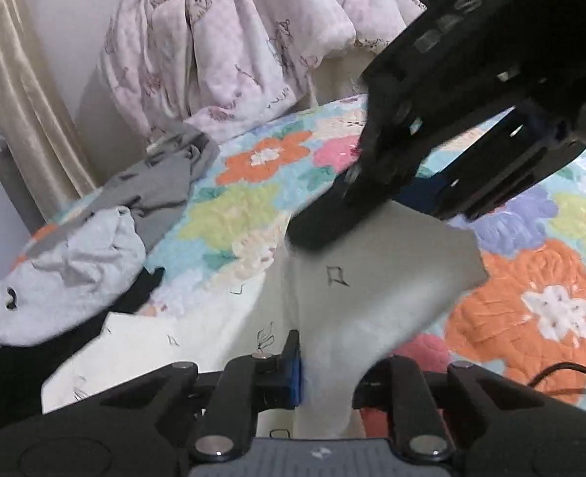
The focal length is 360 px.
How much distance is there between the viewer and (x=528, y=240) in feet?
0.924

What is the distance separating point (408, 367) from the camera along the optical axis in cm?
9.1

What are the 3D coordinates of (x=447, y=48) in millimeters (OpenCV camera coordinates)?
(37, -48, 76)

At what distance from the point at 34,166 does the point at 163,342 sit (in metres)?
0.993

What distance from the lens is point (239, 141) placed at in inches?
29.02

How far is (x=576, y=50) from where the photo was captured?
7.2 cm

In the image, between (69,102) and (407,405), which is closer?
(407,405)

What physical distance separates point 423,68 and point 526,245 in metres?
0.268

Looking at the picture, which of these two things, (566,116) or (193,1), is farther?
(193,1)

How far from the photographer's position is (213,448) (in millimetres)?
59

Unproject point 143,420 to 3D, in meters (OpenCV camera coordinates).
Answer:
(-0.031, 0.036, 0.064)

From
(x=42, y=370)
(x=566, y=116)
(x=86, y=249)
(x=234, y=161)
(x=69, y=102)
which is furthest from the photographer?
(x=69, y=102)

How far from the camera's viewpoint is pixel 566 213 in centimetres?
29.4

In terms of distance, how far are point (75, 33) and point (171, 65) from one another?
694 mm

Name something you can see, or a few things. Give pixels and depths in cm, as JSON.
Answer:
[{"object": "floral quilt", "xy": [573, 294], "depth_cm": 21.8}]

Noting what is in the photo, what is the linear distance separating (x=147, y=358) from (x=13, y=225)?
1.140m

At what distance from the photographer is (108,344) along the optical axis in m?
0.267

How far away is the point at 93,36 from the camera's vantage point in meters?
1.087
